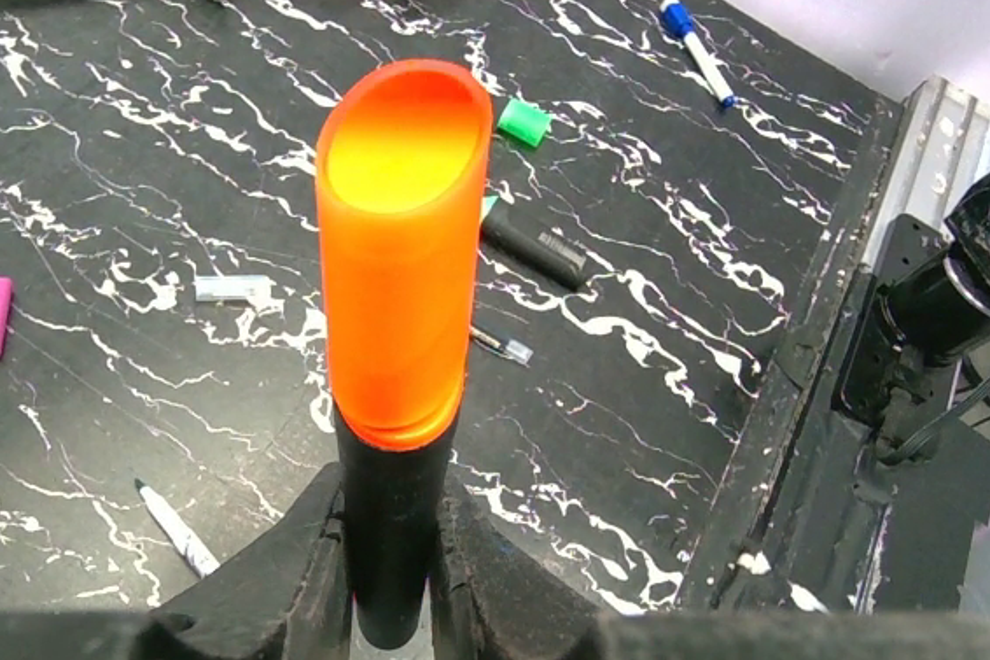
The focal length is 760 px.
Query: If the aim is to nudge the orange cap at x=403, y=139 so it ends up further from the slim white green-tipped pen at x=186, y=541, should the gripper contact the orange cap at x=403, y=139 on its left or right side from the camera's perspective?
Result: left
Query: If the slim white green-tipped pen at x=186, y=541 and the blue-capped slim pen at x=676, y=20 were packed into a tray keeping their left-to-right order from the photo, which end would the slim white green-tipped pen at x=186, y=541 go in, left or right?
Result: left
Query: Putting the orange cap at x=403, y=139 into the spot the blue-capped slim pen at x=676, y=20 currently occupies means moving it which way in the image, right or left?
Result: right
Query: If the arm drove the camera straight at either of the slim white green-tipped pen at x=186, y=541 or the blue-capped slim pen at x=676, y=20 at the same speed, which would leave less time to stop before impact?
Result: the slim white green-tipped pen
